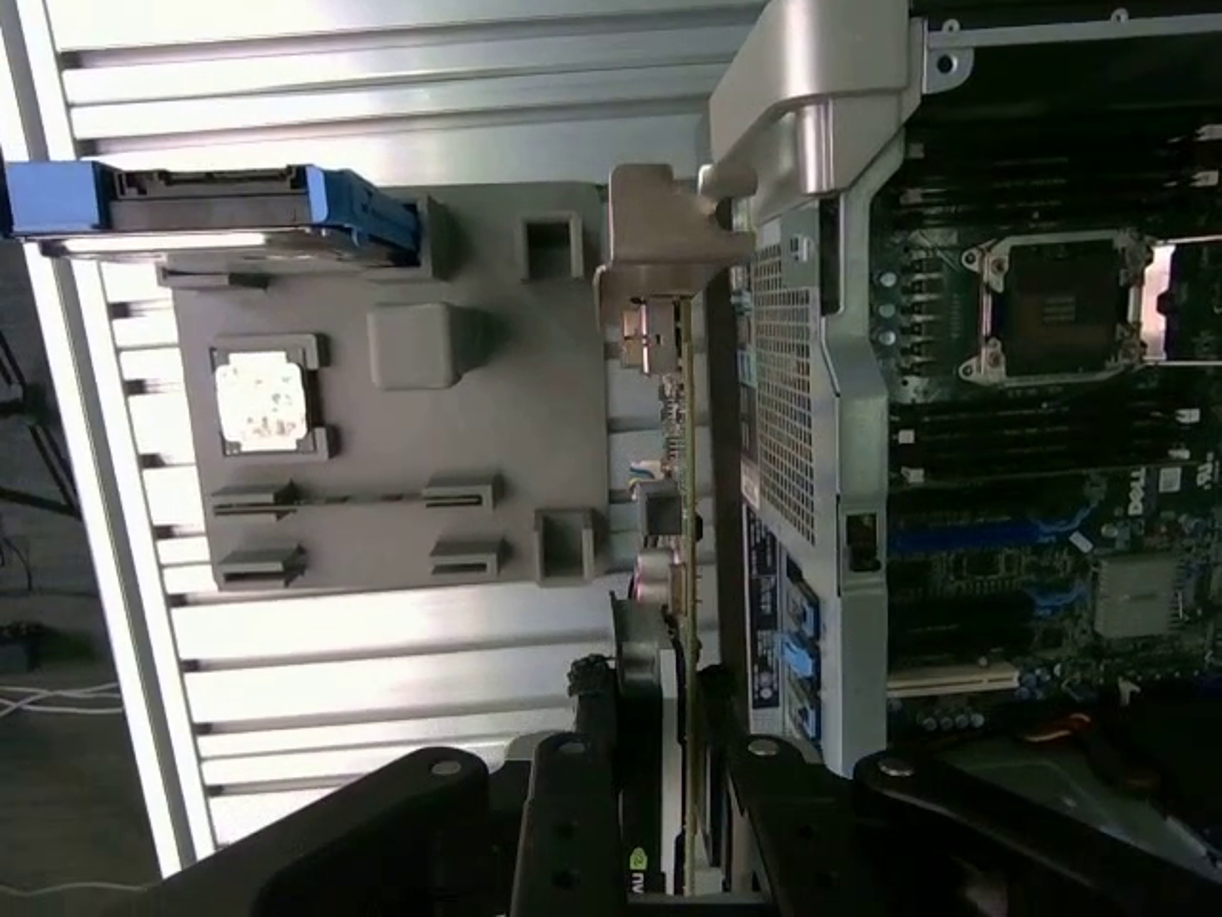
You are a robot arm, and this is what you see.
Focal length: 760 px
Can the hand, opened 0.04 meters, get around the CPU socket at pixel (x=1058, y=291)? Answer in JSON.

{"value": false}

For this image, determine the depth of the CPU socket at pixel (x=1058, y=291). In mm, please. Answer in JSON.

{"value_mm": 377}

